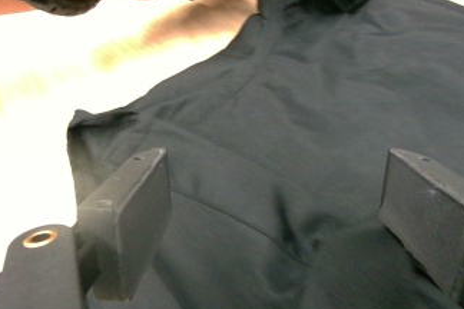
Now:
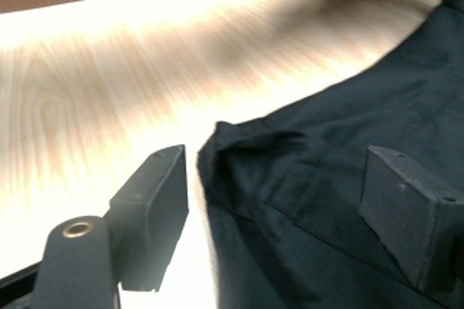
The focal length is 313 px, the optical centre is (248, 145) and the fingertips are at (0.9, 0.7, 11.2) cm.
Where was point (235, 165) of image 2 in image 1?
[88, 139]
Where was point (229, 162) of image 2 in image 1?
[84, 138]
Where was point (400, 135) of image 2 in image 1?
[211, 108]
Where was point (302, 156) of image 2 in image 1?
[135, 127]
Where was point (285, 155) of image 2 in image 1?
[125, 129]
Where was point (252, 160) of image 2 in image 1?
[101, 135]
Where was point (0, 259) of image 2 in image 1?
out of view
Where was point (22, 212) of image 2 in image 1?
out of view
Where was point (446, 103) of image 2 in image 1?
[245, 83]
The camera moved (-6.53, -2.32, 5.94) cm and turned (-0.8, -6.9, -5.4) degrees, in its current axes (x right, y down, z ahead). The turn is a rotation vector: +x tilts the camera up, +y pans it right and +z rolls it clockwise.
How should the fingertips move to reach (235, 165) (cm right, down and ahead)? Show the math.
In image 1: (88, 139)
Lens distortion: small
With the camera's turn undone = (88, 139) rotated by (0.8, 6.9, 5.4) degrees = (134, 122)
Parallax in x = 134 - 235 = -101 px
Pixels from centre = 134 - 248 = -114 px
Depth = (focal length · move right - pixels from centre · move ahead) / parallax = (313 · (-6.53) - (-114) · 5.94) / (-101) = (-2043.89 - (-677.16)) / (-101) = -1366.73 / (-101) = 13.5 cm
Right of the camera = (x - centre x) · depth / focal length = (235 - 248) · 13.5 / 313 = -0.6 cm
Down from the camera = (y - centre y) · depth / focal length = (165 - 145) · 13.5 / 313 = 0.9 cm
From the fingertips = (right, down, depth) - fingertips = (-0.6, 0.9, 13.5) - (0.9, 0.7, 11.2) = (-1.5, 0.2, 2.3) cm
Between the fingers? no
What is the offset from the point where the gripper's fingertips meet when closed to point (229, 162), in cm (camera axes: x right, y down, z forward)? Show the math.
In image 1: (84, 138)
Lens distortion: small
With the camera's turn undone = (84, 138) rotated by (0.8, 6.9, 5.4) degrees = (131, 121)
Parallax in x = 131 - 229 = -98 px
Pixels from centre = 131 - 248 = -117 px
Depth = (focal length · move right - pixels from centre · move ahead) / parallax = (313 · (-6.53) - (-117) · 5.94) / (-98) = (-2043.89 - (-694.98)) / (-98) = -1348.91 / (-98) = 13.8 cm
Right of the camera = (x - centre x) · depth / focal length = (229 - 248) · 13.8 / 313 = -0.8 cm
Down from the camera = (y - centre y) · depth / focal length = (162 - 145) · 13.8 / 313 = 0.7 cm
From the fingertips = (right, down, depth) - fingertips = (-0.8, 0.7, 13.8) - (0.9, 0.7, 11.2) = (-1.7, 0.0, 2.6) cm
Between the fingers? no
